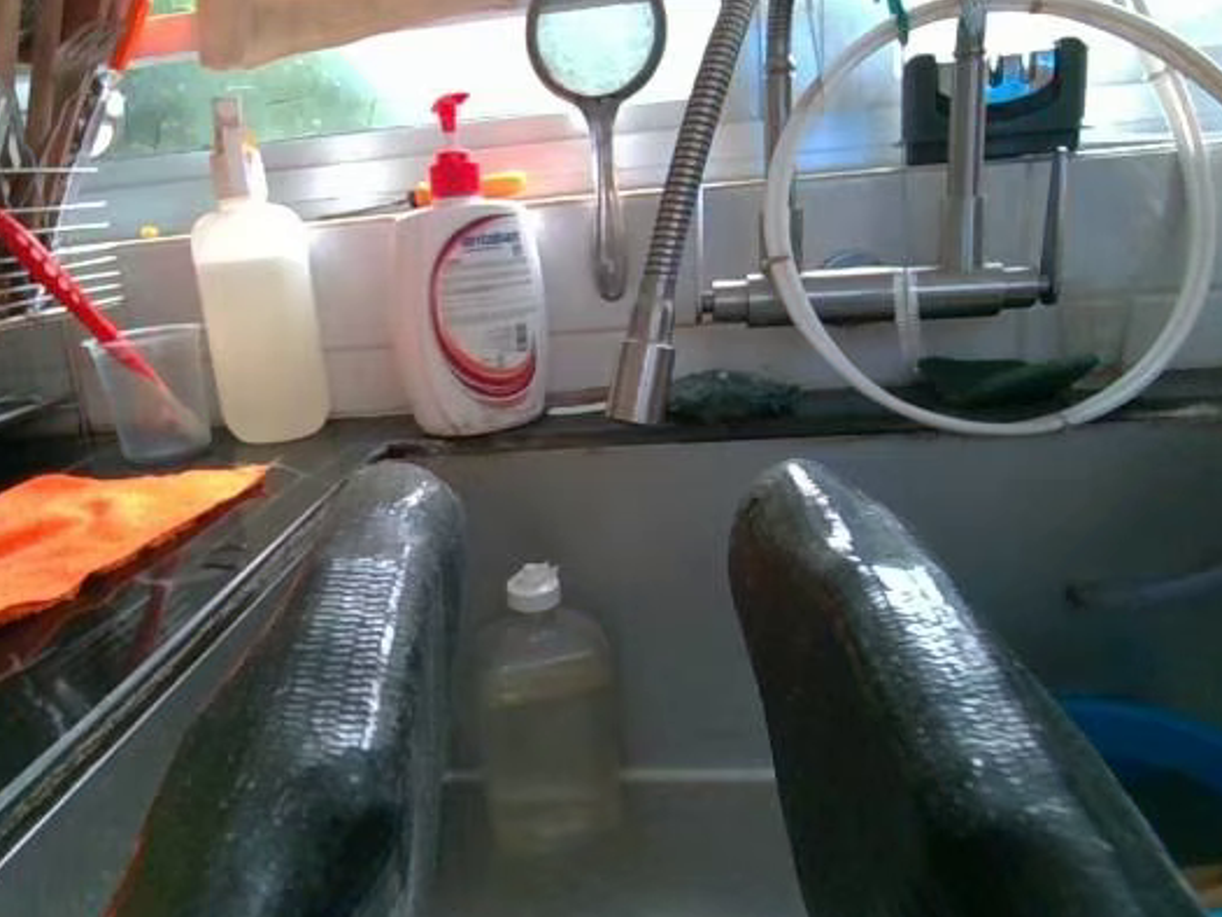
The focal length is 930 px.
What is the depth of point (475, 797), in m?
0.56
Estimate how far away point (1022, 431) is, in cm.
47.5
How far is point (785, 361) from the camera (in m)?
0.53
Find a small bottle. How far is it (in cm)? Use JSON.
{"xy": [550, 727], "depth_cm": 51.0}
